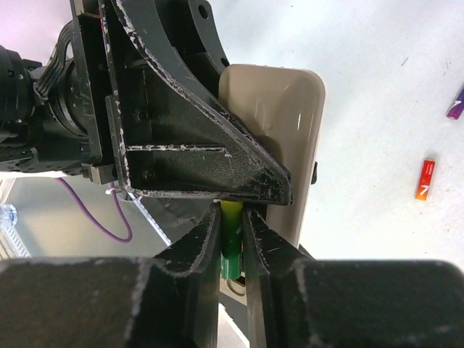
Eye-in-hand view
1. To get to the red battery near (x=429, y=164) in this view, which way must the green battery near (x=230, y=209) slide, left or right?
Right
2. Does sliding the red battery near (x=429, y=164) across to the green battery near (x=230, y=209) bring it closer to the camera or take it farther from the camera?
Closer
